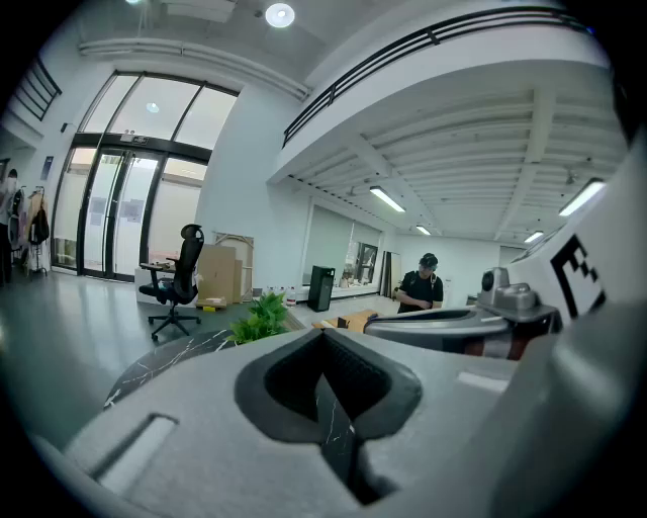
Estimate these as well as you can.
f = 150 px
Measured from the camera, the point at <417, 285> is 1.53m away.
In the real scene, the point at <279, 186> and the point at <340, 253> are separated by 2.58m, point to point.
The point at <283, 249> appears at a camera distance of 3.31m.
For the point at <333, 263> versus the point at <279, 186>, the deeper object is the point at <333, 263>.
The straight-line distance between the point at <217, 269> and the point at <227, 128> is 2.73m.
